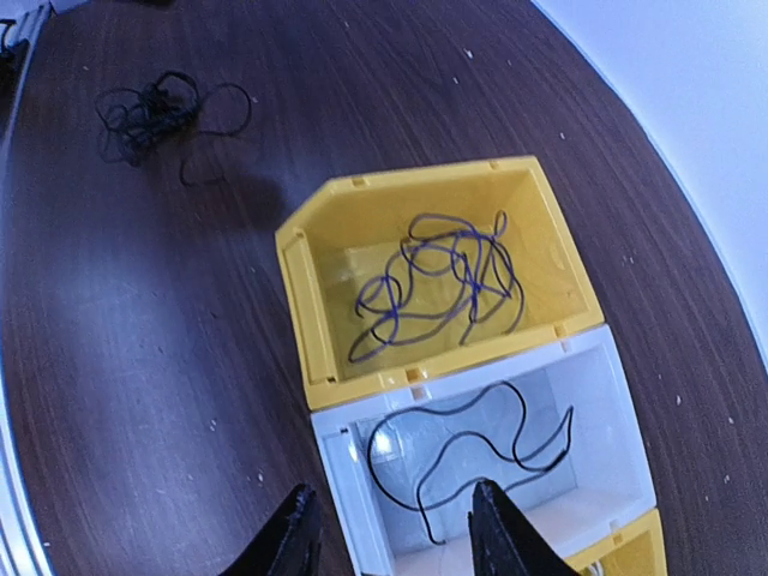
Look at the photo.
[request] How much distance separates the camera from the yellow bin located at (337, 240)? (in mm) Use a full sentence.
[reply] The depth at the yellow bin located at (337, 240) is 278 mm.
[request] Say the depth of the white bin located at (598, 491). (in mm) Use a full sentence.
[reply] In camera coordinates, the white bin located at (598, 491) has a depth of 224 mm.
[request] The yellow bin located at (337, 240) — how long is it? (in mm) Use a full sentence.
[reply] At full length, the yellow bin located at (337, 240) measures close to 180 mm.
